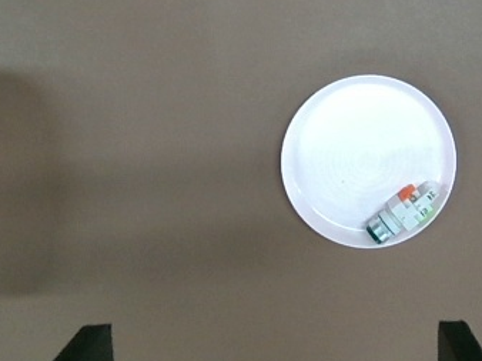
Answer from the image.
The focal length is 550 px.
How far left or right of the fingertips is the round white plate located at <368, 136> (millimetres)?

75 to the right

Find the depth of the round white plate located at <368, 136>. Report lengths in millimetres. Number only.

592

